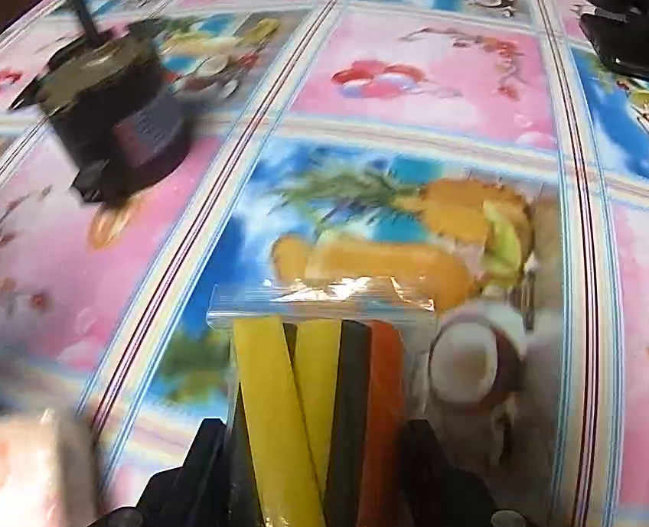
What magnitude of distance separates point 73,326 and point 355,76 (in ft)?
0.602

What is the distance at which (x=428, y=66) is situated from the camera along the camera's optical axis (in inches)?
9.44

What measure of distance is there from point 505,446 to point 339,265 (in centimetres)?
8.3

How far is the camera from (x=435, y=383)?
0.137 metres

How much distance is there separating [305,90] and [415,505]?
0.201 meters

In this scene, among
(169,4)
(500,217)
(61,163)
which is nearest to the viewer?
(500,217)

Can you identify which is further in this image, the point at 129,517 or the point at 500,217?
the point at 500,217

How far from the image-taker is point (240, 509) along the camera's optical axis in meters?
0.096

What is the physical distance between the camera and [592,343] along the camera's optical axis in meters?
0.138

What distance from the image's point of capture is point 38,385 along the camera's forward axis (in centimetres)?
14.5

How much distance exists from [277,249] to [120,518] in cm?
11.5

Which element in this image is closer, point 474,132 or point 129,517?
point 129,517

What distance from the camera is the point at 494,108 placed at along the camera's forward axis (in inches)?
8.38

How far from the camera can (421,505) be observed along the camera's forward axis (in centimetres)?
9.1

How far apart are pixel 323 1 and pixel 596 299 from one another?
272 millimetres

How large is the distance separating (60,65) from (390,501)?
221 millimetres

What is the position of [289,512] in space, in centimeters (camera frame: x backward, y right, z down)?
(-9.3, -0.7, 5.5)

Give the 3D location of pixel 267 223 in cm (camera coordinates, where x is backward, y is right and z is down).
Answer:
(-18.0, -2.2, -1.5)

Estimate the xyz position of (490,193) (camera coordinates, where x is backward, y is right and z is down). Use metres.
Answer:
(-0.180, 0.067, -0.029)

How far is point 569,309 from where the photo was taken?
0.482 ft

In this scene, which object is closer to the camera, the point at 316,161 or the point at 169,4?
the point at 316,161

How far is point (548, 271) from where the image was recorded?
0.156m

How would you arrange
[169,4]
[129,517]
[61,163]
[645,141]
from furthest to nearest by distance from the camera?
[169,4] > [61,163] > [645,141] > [129,517]
